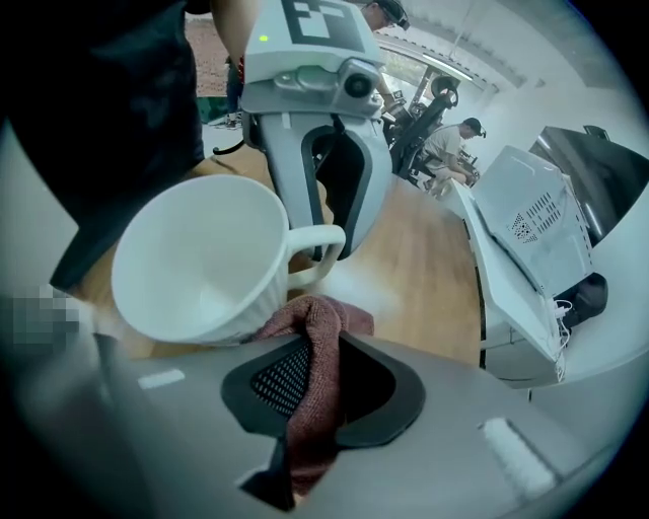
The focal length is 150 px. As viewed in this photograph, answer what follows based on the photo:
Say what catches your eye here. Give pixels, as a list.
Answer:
- cloth (310,404)

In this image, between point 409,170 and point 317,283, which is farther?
point 409,170

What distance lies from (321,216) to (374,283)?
122 millimetres

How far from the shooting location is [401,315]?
167mm

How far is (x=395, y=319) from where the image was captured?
163 millimetres

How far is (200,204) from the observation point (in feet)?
0.26

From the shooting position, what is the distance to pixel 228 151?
0.745 ft

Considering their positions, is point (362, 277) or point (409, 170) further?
point (409, 170)

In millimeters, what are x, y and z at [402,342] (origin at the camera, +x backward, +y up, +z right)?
(-150, -98, 85)

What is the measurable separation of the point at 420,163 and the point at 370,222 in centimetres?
186.5

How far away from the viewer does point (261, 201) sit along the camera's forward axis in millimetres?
80

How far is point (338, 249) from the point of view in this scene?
0.320 feet

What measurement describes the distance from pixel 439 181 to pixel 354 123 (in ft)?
6.42

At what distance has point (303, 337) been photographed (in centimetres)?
9.8

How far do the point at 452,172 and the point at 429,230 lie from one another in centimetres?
176.6

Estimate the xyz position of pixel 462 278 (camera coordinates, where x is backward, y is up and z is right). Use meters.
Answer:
(-0.228, -0.041, 0.254)

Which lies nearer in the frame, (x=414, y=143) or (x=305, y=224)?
(x=305, y=224)

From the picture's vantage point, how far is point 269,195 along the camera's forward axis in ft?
0.25
